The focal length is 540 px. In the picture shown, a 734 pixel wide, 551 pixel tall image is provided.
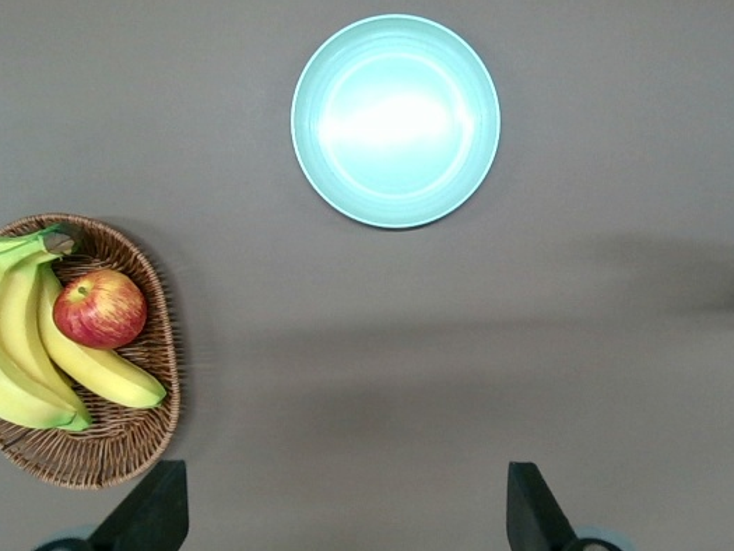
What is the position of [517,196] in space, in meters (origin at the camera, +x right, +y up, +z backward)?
(0.150, 0.079, -0.534)

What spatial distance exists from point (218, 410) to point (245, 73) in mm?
343

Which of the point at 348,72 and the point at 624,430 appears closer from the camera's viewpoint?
the point at 348,72

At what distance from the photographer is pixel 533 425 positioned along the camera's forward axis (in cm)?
56.4

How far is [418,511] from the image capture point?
0.58m

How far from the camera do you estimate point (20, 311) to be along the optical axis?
48.7cm

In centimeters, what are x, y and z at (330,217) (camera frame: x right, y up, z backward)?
(-3.6, 5.8, -54.3)

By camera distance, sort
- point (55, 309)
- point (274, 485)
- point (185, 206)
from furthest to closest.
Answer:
point (274, 485)
point (185, 206)
point (55, 309)

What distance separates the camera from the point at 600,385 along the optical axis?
556 mm

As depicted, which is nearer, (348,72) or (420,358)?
(348,72)

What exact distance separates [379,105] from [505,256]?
0.19 m

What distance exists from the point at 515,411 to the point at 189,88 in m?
0.46

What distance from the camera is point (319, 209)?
54.2 centimetres

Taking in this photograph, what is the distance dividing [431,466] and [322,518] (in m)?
0.13

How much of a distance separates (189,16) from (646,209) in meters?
0.49

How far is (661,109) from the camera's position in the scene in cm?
51.7

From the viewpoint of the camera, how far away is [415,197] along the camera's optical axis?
529 millimetres

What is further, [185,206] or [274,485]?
[274,485]

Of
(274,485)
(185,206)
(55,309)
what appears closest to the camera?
(55,309)

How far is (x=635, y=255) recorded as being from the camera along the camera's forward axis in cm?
53.7

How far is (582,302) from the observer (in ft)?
1.79

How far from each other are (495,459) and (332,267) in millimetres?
266

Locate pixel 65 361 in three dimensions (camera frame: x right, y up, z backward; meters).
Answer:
(-0.282, -0.080, -0.512)
